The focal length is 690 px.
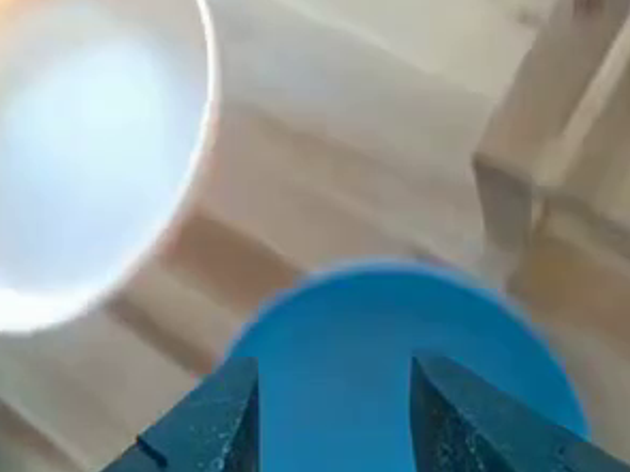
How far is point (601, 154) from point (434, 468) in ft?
0.492

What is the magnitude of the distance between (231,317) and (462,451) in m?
0.339

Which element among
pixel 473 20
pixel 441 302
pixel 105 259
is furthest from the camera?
pixel 473 20

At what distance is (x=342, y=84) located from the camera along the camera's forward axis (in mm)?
418

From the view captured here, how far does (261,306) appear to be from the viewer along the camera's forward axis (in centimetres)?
40.8

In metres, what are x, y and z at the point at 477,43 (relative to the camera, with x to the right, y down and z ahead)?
(0.090, -0.108, 0.401)

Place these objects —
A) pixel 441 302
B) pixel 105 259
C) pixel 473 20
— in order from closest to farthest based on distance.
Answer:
pixel 105 259 → pixel 441 302 → pixel 473 20

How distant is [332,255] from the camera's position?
1.319ft

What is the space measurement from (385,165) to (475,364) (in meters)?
0.122

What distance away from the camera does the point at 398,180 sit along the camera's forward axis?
1.311 ft

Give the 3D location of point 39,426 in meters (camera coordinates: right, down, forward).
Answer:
(-0.179, 0.123, 0.433)

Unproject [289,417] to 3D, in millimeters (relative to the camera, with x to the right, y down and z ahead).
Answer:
(-15, 100, 379)

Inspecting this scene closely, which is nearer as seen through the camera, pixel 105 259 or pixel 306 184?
pixel 105 259

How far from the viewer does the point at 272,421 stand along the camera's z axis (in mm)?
379

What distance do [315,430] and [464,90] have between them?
0.206m

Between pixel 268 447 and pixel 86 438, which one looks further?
pixel 86 438

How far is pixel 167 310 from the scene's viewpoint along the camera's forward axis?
1.388 ft

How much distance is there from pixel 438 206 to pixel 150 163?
6.52 inches

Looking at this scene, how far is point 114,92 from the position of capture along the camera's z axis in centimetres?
32.1

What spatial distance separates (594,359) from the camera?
0.358 metres

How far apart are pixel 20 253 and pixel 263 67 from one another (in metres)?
0.190

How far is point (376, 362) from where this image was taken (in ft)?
1.226

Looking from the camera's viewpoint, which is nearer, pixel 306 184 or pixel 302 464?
pixel 302 464
